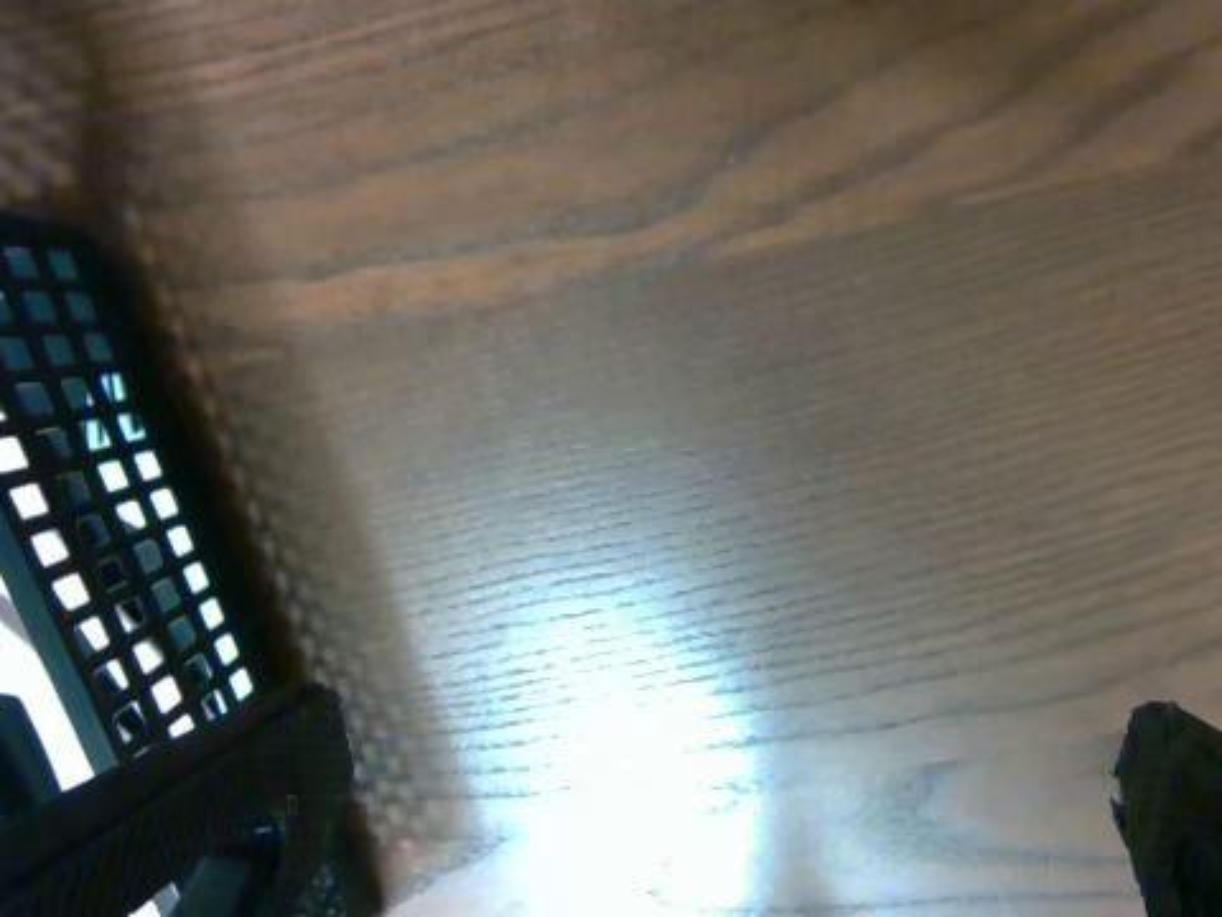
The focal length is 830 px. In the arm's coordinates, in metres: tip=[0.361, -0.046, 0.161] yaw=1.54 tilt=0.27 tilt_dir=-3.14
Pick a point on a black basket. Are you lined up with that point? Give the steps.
Black basket: at (62, 462)
Spot straight below the gripper: (734, 477)
Offset right in the picture ≈ -0.173 m
Offset up in the picture ≈ 0.013 m
Picture right, in the arm's axes = (cos(yaw), sin(yaw)) = (cos(1.54), sin(1.54)) = (0.031, 1.000)
Picture up, in the arm's axes = (-sin(yaw), cos(yaw)) = (-1.000, 0.031)
Move = offset right · picture right + offset up · picture up = -0.173 · (0.031, 1.000) + 0.013 · (-1.000, 0.031) = (-0.018, -0.173) m
Goal = tip + move = (0.361, -0.046) + (-0.018, -0.173) = (0.343, -0.219) m
Length of the move = √((-0.018)² + (-0.173)²) = 0.174 m
Lined up (within 0.02 m)? 0.174 ≥ 0.02, so no
